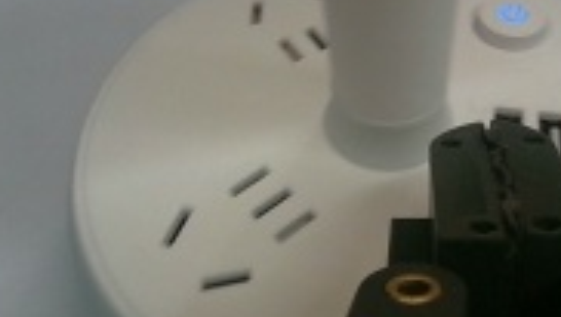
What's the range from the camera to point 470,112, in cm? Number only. 12.7
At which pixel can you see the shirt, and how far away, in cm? not visible
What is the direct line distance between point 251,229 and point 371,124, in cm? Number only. 2.7
